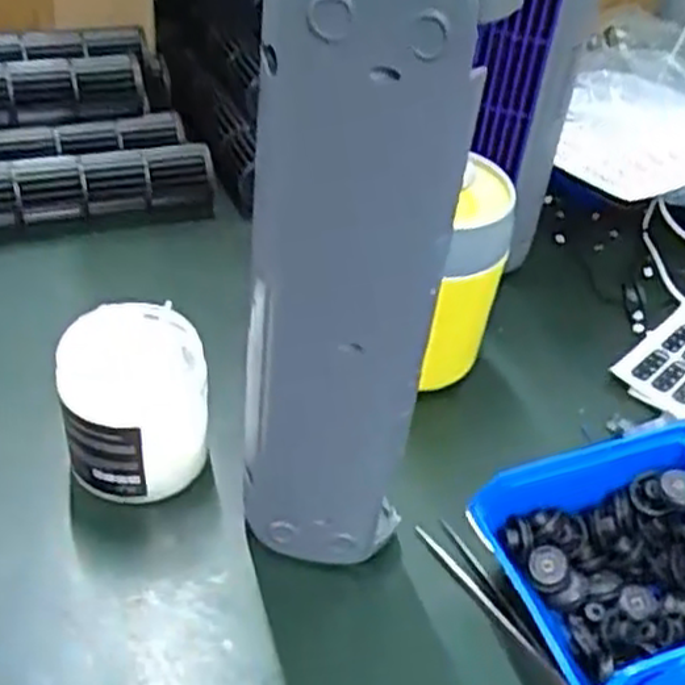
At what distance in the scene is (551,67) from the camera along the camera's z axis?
58.8cm

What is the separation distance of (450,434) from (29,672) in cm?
26.1

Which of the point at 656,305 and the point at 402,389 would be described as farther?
the point at 656,305

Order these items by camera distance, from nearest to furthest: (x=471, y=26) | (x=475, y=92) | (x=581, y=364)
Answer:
(x=471, y=26) < (x=475, y=92) < (x=581, y=364)

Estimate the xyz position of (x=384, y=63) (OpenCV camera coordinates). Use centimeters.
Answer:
(1.4, -9.2, 30.4)

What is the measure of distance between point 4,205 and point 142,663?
1.177 ft

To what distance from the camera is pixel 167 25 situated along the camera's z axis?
97.1cm

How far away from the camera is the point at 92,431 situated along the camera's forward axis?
0.472 metres

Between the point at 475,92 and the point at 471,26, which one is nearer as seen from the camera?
the point at 471,26

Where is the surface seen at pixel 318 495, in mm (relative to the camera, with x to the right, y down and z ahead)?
(-12, 76, 464)

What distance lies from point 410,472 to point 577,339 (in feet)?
0.643

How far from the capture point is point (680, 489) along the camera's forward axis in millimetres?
482

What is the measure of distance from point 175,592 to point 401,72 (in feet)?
0.969

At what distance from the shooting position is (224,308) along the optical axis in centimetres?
65.6

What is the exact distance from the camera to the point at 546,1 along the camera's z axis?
54.4 cm

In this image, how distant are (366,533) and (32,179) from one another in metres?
0.366

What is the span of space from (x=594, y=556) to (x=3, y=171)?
18.55 inches

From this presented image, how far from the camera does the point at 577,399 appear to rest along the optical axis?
60.1cm

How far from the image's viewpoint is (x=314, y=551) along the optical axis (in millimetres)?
477

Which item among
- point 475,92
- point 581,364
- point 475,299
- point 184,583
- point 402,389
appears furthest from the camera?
point 581,364

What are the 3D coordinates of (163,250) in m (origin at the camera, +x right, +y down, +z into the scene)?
(-0.126, -0.065, 0.661)

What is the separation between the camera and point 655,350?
63.4cm

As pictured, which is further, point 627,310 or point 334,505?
point 627,310
